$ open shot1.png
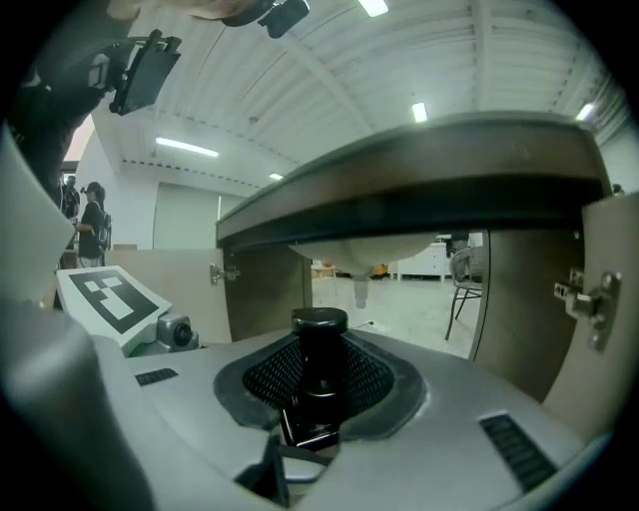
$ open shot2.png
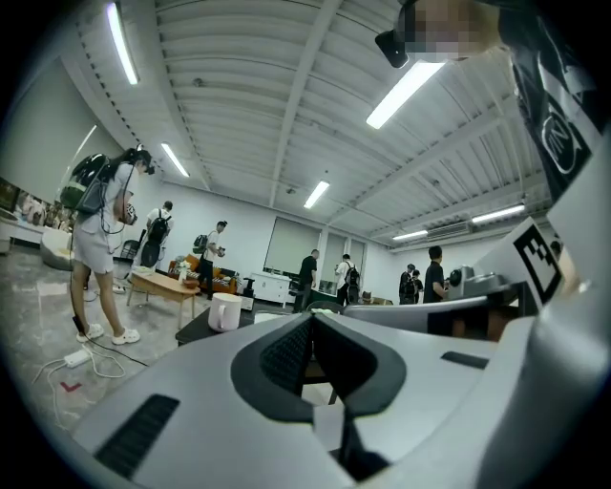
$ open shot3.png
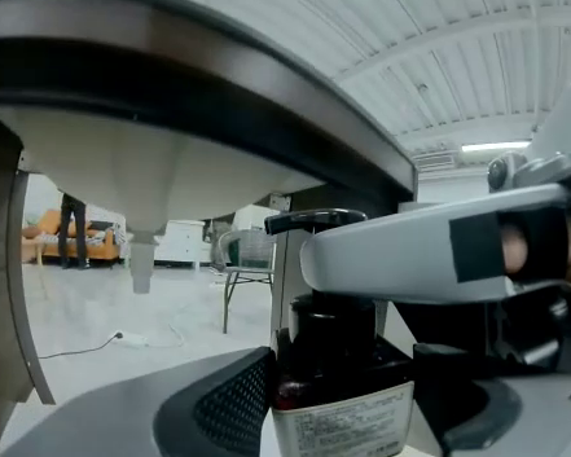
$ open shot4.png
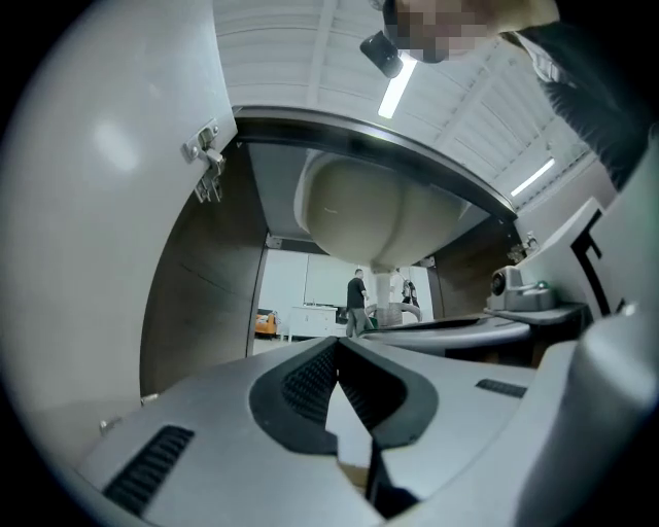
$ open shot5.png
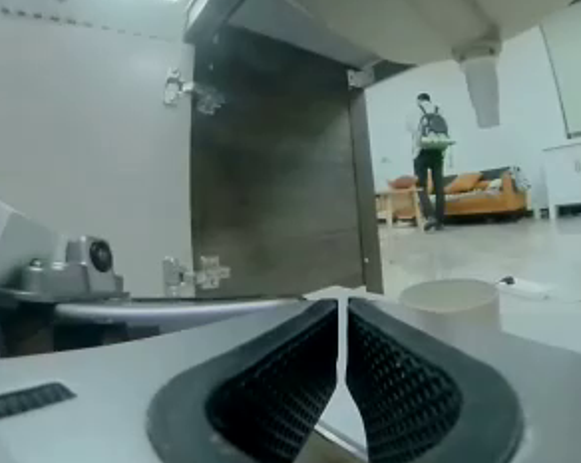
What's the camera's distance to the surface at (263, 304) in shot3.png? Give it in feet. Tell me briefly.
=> 5.8 ft or so.
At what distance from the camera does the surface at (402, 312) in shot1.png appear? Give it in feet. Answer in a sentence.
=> It's 4.7 ft away.
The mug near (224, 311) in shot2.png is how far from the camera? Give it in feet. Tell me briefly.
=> About 1.0 ft from the camera.
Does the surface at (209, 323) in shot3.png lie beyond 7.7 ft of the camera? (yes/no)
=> No.
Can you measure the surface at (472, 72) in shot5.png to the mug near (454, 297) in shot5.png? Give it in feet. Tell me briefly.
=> roughly 0.9 ft
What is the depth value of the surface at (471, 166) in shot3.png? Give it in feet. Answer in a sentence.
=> It's 9.4 ft away.
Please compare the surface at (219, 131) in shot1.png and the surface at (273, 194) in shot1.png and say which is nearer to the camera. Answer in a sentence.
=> It's the surface at (273, 194) in shot1.png.
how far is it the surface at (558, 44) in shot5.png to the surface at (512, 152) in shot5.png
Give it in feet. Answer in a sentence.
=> It comes to 5.0 ft.
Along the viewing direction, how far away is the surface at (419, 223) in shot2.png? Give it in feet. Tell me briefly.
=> Approximately 10.4 ft.
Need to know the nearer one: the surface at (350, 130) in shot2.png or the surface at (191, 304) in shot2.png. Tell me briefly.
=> Should be the surface at (350, 130) in shot2.png.
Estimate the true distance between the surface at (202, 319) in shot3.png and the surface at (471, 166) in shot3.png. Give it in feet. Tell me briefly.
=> Straight line: 16.5 ft.
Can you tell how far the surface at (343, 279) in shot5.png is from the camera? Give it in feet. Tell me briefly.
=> Roughly 2.2 ft from the viewpoint.
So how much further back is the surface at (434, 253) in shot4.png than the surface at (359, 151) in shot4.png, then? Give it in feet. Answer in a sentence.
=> It's 1.5 ft deeper.
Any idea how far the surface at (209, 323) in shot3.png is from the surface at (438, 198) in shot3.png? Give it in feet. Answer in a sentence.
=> They're about 15.3 ft apart.
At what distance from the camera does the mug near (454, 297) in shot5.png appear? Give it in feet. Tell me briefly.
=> Around 0.7 ft.
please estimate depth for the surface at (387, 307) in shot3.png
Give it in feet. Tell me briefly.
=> Depth: 1.0 ft.
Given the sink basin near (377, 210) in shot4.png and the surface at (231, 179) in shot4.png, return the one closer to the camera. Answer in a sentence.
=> Pretty sure it's the surface at (231, 179) in shot4.png.
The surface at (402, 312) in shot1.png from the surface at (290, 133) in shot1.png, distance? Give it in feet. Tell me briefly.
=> Roughly 10.9 ft.
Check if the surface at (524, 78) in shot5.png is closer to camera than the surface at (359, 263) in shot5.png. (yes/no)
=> No.
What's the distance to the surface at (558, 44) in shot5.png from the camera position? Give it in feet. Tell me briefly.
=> 7.4 ft from the camera.
